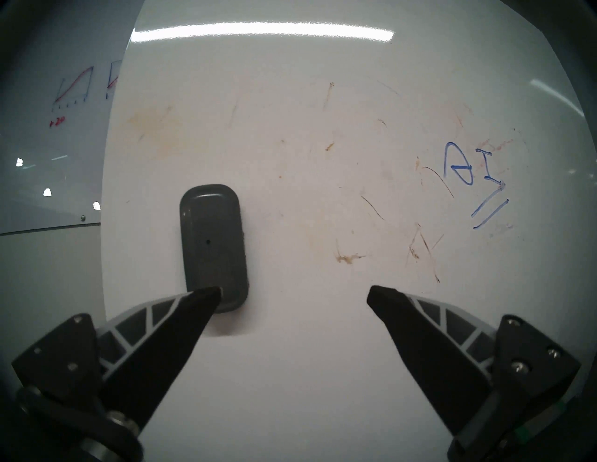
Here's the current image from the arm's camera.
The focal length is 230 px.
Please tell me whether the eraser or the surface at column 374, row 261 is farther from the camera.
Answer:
the surface at column 374, row 261
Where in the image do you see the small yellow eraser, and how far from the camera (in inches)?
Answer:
There isn't a small yellow eraser in this view.
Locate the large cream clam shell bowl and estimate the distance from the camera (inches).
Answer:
I can't find the large cream clam shell bowl in this picture.
